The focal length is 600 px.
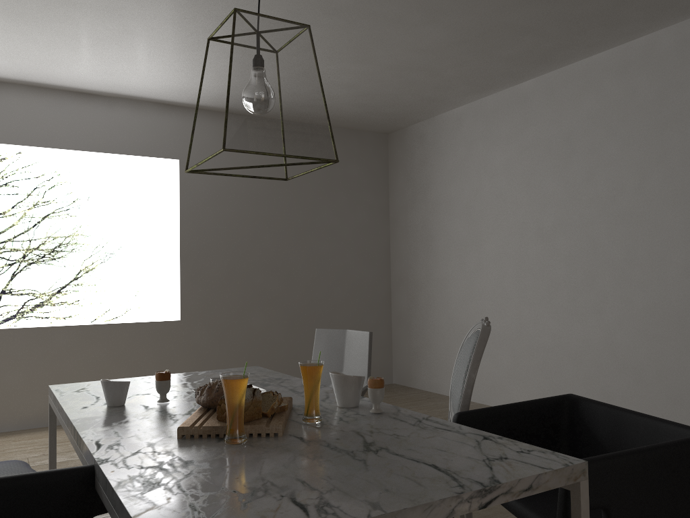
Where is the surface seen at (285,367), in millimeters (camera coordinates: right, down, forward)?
(-508, 921, 5091)

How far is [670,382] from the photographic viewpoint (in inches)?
132

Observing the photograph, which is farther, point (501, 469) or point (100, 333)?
point (100, 333)

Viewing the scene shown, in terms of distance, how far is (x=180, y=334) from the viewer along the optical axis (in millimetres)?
4648

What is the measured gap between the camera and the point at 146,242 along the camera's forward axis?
4.94 m

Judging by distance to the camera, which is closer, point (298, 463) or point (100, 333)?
point (298, 463)

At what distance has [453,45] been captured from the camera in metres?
3.60

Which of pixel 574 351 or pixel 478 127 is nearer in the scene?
pixel 574 351

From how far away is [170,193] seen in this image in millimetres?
5060

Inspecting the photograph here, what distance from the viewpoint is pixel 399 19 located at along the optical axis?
322cm

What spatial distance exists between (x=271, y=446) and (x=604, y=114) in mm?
3231

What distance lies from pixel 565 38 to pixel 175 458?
3272mm

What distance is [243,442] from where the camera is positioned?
55.8 inches

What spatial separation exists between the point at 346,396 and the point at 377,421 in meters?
0.20

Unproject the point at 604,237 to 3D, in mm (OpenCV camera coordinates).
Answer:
(1617, -137, 3728)

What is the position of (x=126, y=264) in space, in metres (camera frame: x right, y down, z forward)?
(-1.78, 0.04, 4.85)

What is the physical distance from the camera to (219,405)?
5.06 feet

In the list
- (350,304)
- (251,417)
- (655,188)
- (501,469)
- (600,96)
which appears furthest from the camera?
(350,304)

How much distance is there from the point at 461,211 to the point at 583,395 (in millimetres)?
1723

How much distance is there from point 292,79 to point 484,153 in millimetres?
3382

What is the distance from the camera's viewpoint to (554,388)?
4.05m

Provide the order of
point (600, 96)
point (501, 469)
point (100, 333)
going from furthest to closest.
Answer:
point (100, 333) > point (600, 96) > point (501, 469)

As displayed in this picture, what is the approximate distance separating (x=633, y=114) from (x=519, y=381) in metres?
1.95
